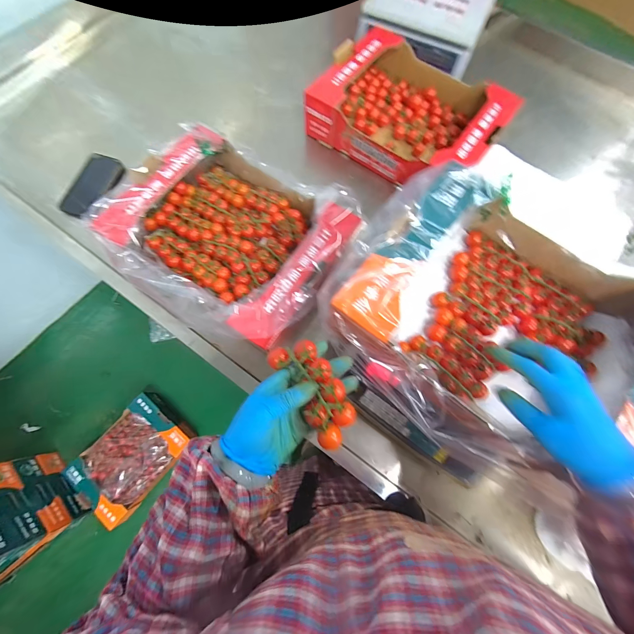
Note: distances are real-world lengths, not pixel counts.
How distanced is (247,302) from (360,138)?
0.451 metres

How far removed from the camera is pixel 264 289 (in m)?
0.465

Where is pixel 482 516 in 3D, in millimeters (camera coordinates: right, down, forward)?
(270, 326, 462)

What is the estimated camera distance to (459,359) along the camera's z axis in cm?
39.7

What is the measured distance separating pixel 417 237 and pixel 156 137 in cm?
69.7

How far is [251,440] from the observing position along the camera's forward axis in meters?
0.274

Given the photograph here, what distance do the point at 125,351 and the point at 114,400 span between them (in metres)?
0.222

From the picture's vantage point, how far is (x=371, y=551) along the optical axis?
212 millimetres

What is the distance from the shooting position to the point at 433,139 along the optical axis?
2.207ft

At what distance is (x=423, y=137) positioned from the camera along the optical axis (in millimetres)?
680

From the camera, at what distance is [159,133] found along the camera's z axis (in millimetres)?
687

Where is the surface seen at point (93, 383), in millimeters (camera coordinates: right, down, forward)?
(-991, 293, 1253)

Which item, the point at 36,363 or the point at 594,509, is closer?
the point at 594,509

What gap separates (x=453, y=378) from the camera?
38.7cm

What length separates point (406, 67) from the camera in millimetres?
687

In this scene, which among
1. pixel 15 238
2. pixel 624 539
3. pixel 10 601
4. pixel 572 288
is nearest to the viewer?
pixel 624 539

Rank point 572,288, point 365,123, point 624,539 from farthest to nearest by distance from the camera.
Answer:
point 365,123
point 572,288
point 624,539

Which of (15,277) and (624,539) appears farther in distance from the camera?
(15,277)

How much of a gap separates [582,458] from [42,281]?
2068 mm

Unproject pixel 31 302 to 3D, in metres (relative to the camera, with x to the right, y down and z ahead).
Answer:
(-1.453, -0.076, 1.440)

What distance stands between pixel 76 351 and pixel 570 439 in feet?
5.417

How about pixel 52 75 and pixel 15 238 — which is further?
pixel 15 238

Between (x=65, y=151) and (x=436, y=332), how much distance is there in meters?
0.894
